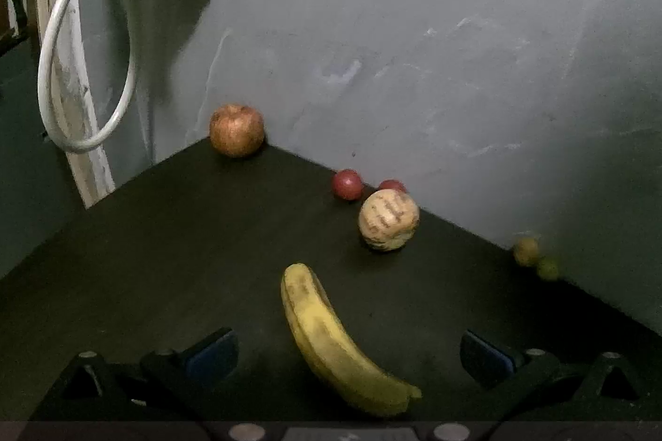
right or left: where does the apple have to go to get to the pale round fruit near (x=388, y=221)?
Right
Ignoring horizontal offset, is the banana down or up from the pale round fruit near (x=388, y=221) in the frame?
Down
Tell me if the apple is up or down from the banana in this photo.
Up
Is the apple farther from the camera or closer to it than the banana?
Farther
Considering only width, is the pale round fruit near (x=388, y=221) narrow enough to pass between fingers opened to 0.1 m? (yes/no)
Yes
